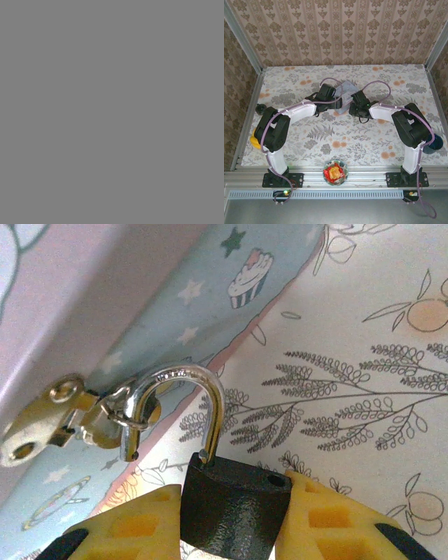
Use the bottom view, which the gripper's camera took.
1. Of the spot at (x=188, y=367) and the spot at (x=233, y=438), which has the smaller depth?
(a) the spot at (x=233, y=438)
(b) the spot at (x=188, y=367)
b
2. Of the spot at (x=296, y=348) and the padlock at (x=234, y=500), which has the smaller depth?
(a) the spot at (x=296, y=348)
(b) the padlock at (x=234, y=500)
b
3. Check whether the distance from the camera to the spot at (x=334, y=508) is below 4.5 centimetres.
(a) Yes
(b) No
b
4. Checking: how far is the spot at (x=423, y=300) from my camera right now?
(a) 4 centimetres
(b) 9 centimetres
b
